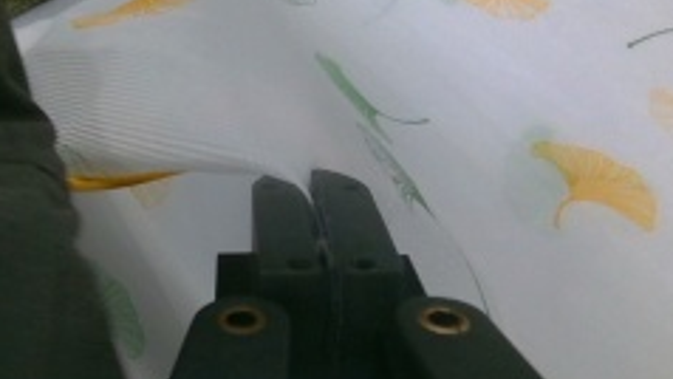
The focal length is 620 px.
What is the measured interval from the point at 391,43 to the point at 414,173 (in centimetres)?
7.6

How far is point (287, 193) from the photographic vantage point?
0.11 meters

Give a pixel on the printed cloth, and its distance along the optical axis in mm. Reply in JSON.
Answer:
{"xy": [572, 57], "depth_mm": 314}

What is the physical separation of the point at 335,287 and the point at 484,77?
24.7 cm

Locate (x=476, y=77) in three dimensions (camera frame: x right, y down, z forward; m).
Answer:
(0.066, -0.054, 0.308)

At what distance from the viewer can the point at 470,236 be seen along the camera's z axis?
0.27m

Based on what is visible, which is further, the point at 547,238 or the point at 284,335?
the point at 547,238

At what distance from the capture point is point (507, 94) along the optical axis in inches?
11.97

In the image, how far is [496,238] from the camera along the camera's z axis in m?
0.27

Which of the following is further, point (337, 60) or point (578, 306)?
point (337, 60)

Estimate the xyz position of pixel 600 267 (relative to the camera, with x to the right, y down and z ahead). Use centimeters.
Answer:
(10.5, 3.1, 26.3)

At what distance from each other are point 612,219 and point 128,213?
197 mm

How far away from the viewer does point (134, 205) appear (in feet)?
0.69

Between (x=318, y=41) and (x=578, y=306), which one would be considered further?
(x=318, y=41)

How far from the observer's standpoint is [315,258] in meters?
0.08

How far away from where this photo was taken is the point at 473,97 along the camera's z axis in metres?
0.30

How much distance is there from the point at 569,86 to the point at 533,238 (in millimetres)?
84

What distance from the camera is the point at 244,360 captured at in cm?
6.4
